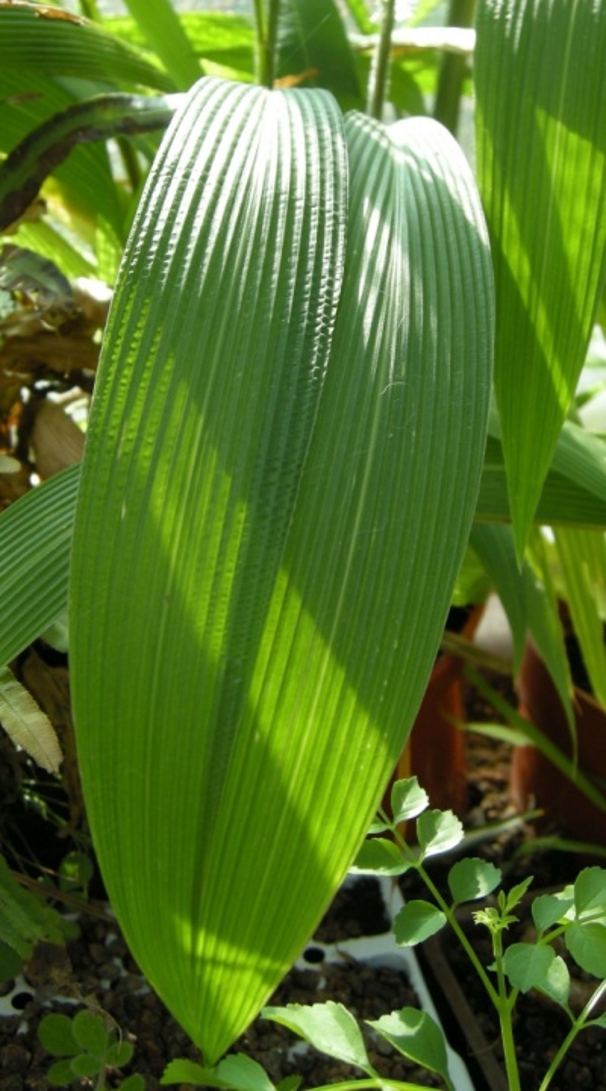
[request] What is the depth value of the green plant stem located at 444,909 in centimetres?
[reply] Depth: 55.1 centimetres.
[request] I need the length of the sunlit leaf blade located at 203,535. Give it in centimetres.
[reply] Somewhere around 27.0 centimetres.
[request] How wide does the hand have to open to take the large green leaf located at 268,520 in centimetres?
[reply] My estimate is 10.7 centimetres.
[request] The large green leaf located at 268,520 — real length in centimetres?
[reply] It comes to about 26.9 centimetres.
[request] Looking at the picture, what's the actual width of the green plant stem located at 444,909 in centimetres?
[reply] My estimate is 0.3 centimetres.
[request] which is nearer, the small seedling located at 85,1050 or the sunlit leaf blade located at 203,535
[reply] The sunlit leaf blade is closer to the camera.
